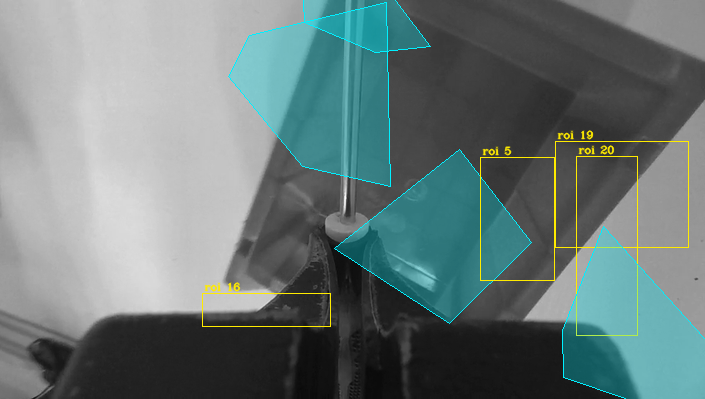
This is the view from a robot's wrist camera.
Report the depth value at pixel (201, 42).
30.0 centimetres
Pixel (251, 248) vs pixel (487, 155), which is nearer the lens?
pixel (251, 248)
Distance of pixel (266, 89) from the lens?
29.5 centimetres
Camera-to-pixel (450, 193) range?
27.7 centimetres
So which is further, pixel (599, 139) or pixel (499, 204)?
pixel (499, 204)
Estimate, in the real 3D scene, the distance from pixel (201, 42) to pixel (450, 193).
24.1 centimetres
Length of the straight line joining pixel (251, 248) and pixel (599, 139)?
19.5 centimetres
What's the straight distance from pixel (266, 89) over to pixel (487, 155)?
18.3 centimetres
